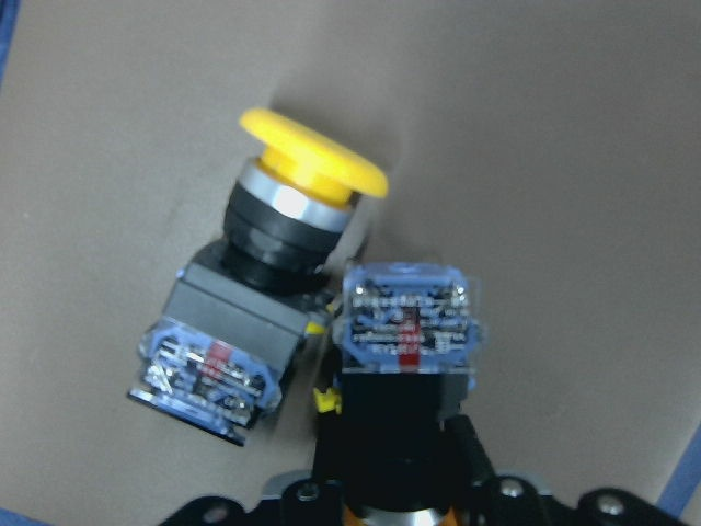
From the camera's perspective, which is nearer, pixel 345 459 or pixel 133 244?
pixel 345 459

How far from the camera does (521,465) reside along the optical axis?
174 millimetres

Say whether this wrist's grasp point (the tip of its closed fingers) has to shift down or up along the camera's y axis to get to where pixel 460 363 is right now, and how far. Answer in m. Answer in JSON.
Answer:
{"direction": "up", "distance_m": 0.030}

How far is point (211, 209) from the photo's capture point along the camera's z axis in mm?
160

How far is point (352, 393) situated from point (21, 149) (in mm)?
125

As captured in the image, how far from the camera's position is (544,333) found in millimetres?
166

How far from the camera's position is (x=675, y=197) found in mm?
158

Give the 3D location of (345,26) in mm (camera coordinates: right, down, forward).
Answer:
(-3, -69, 149)

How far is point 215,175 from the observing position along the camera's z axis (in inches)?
6.20

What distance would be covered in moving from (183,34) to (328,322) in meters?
0.10

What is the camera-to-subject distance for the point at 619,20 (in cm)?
14.8

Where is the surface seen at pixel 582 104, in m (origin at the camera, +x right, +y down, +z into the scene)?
(0.068, -0.047, 0.153)

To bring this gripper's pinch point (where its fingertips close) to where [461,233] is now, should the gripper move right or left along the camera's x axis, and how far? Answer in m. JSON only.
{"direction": "right", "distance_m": 0.022}

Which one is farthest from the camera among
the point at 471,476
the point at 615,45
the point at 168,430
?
the point at 168,430

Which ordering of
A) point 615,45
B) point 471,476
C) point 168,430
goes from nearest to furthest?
1. point 471,476
2. point 615,45
3. point 168,430

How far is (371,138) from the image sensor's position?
15.3 cm

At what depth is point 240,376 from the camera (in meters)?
0.14

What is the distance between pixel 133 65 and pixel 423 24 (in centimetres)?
8.7

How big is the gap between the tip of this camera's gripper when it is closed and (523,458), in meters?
0.05

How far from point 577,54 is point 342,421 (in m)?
0.13

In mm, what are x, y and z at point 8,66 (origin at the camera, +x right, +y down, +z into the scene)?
(-104, -59, 151)

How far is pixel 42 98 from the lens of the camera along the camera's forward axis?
153 millimetres

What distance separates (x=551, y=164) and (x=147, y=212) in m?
0.13

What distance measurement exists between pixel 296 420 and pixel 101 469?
70mm

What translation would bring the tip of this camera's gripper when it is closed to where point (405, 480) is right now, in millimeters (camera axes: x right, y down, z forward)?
(1, -1, -27)

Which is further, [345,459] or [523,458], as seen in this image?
[523,458]
